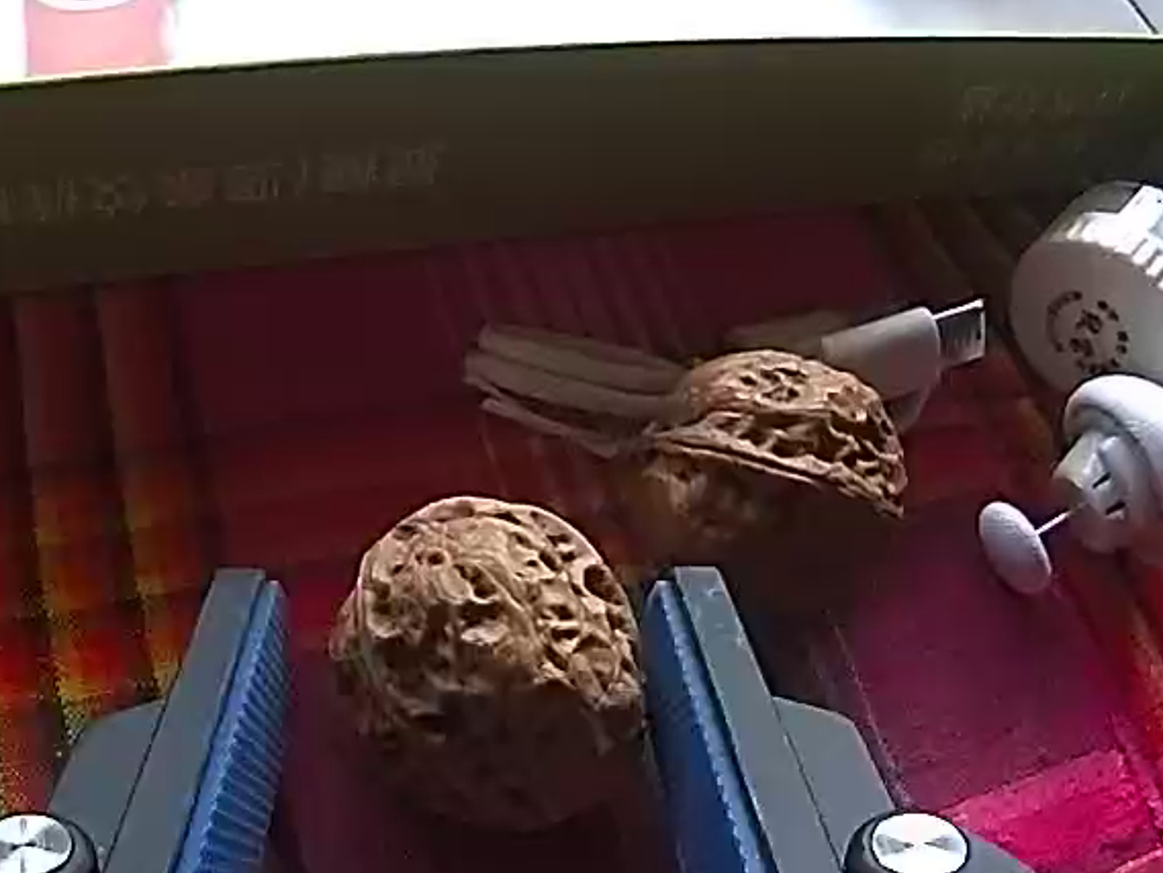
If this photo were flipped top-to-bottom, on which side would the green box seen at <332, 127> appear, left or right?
Left
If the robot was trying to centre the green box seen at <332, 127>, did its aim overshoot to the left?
No
